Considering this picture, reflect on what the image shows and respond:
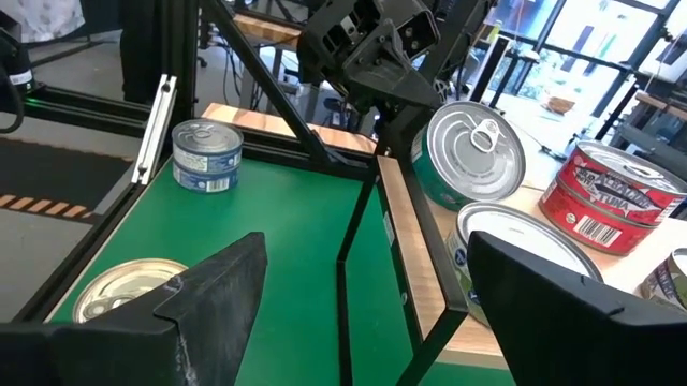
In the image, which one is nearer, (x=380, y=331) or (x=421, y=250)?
(x=421, y=250)

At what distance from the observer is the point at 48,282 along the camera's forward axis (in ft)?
0.990

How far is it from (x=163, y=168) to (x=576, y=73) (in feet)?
15.202

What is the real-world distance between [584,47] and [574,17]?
0.346 m

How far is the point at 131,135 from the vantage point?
514mm

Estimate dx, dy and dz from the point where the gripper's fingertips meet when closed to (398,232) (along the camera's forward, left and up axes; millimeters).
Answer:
(127, -28, -10)

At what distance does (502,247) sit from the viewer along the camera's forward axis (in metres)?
0.092

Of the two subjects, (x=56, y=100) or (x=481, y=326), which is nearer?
(x=481, y=326)

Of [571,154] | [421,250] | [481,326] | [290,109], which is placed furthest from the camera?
[290,109]

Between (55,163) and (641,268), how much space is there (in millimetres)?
2190

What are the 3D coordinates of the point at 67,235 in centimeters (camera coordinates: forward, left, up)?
(136.8, 108.6, -18.1)

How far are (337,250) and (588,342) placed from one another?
14.59 inches

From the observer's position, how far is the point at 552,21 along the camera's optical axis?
3764 millimetres

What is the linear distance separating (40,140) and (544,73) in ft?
15.002

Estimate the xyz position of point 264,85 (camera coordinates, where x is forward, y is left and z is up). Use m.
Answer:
(0.485, 0.107, 0.145)

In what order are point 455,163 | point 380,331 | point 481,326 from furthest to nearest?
point 380,331 > point 455,163 > point 481,326

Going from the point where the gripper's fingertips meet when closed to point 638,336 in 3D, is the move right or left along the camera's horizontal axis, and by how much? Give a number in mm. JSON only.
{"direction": "right", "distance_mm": 35}

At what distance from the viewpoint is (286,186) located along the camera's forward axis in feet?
1.686

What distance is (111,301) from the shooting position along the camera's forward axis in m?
0.255

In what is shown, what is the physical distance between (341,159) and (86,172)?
169.6 centimetres

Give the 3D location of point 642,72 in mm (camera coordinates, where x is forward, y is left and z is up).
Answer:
(3198, -2783, 1086)

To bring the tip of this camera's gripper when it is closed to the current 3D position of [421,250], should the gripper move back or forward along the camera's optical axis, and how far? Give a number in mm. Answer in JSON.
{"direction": "forward", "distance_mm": 117}

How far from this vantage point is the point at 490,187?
254 mm

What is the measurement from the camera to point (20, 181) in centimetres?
154.4

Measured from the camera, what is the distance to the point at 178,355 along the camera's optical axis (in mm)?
58

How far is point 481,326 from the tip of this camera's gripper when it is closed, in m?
0.113
